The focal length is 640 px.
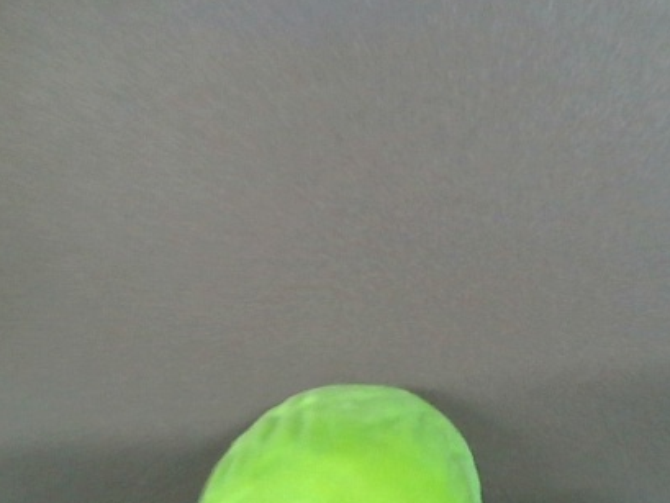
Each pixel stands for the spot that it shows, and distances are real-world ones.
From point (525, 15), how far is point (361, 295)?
89 mm

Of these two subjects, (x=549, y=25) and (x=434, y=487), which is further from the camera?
(x=549, y=25)

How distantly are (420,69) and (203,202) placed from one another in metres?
0.07

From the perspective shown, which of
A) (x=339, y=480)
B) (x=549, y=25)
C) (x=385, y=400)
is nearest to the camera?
(x=339, y=480)

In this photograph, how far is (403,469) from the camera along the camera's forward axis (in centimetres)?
12.7

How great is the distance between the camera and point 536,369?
18.0 centimetres

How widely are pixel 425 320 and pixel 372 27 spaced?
0.274ft

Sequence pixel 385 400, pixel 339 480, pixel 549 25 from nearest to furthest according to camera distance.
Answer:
pixel 339 480, pixel 385 400, pixel 549 25

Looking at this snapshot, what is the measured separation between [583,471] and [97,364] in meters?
0.15

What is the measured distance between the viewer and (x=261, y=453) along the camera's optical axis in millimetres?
134

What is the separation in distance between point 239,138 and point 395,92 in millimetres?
46

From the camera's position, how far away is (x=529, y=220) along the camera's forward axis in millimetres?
180

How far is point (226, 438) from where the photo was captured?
187mm

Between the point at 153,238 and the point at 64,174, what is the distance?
0.03 m

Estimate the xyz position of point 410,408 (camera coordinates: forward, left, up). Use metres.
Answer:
(0.154, -0.019, -0.039)

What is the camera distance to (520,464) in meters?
0.18

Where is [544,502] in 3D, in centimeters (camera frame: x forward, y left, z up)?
(18.0, -6.2, -7.4)

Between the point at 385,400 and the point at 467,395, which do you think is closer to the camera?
the point at 385,400

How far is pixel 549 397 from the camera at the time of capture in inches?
7.08

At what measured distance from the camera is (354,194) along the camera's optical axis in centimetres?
18.3

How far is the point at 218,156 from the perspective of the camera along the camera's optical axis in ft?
0.61

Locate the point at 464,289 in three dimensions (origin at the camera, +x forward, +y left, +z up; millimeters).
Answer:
(181, -37, -11)
